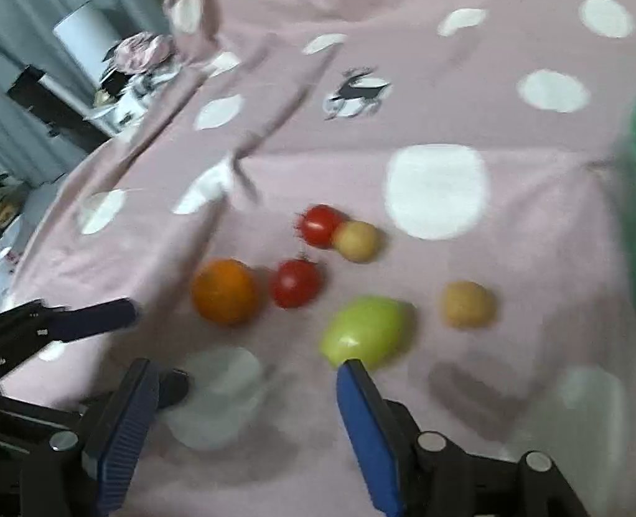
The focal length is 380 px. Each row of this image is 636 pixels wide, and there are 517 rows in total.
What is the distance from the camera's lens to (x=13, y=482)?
0.164 ft

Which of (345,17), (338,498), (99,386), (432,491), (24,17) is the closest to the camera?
(432,491)

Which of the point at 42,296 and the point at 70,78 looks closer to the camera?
the point at 42,296

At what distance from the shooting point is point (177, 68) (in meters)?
0.602

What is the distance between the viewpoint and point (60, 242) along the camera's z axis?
1.286ft

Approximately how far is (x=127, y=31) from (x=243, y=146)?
107.0cm

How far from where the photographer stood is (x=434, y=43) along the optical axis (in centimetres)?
38.4

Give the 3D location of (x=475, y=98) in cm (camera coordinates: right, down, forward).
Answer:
(14.6, -14.1, 30.1)

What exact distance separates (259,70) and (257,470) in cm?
48.6

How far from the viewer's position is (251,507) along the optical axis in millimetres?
164

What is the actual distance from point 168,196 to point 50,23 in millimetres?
1289

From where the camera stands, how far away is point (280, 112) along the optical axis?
370 mm

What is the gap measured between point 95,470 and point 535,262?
0.218 metres

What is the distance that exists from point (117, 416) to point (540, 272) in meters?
0.205

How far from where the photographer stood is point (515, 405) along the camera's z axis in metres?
0.155

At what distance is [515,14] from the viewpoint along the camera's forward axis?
0.345 meters

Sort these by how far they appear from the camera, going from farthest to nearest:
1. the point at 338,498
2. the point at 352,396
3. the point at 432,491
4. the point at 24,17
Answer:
the point at 24,17
the point at 338,498
the point at 352,396
the point at 432,491

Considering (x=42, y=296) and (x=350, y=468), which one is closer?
(x=350, y=468)

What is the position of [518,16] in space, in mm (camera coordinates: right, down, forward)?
(254, -283, 342)

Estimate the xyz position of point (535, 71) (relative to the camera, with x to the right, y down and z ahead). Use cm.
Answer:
(21.9, -17.8, 29.5)

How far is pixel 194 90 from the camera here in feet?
1.719

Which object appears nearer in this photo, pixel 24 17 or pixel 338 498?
pixel 338 498

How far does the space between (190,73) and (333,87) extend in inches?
11.45
